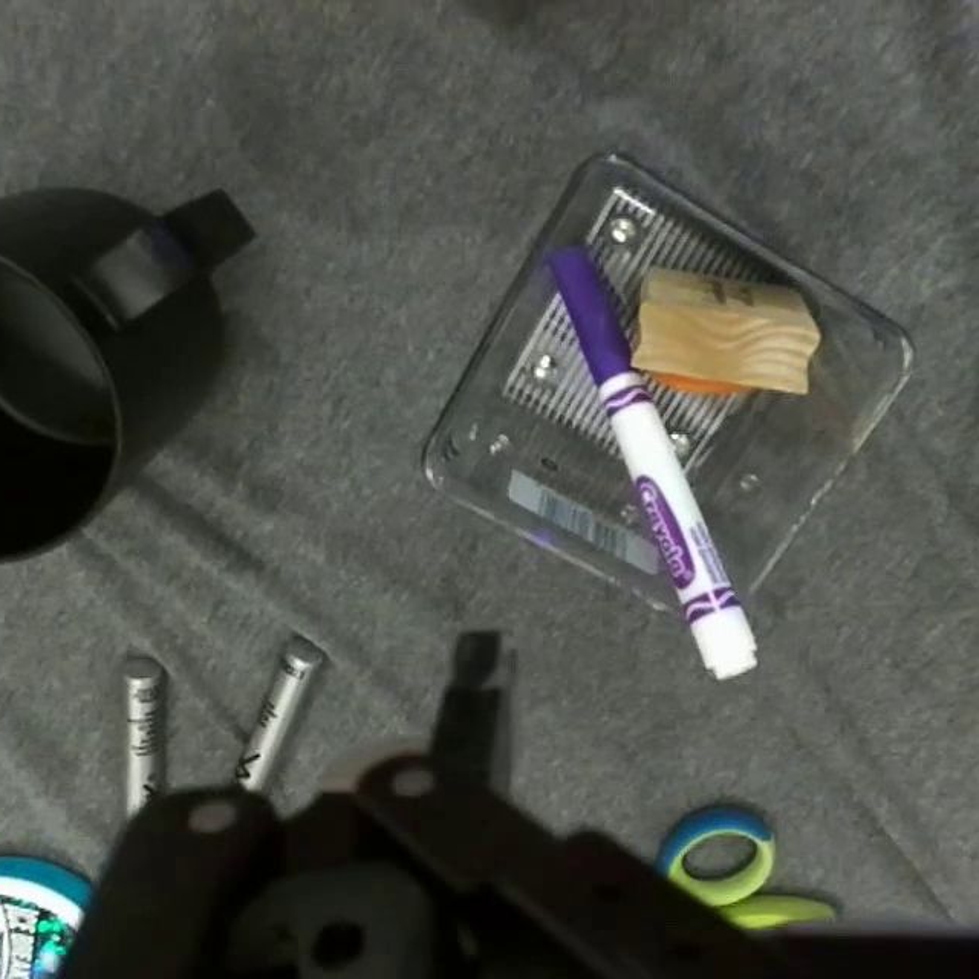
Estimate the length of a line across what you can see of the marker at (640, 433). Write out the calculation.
Actual size: about 14.4 cm
Endpoints: (564, 248), (738, 673)
Apparent size = sqrt((738 - 564)^2 + (673 - 248)^2) = 459 px
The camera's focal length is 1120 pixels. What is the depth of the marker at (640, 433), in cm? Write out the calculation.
Depth = focal length * actual size / apparent size = 1120 * 14.4 / 459 = 35.1 cm
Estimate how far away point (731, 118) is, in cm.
34.0
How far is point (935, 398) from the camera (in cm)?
38.0
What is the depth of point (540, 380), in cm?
37.4
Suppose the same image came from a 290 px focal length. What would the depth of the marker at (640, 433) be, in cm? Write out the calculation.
Depth = focal length * actual size / apparent size = 290 * 14.4 / 459 = 9.1 cm
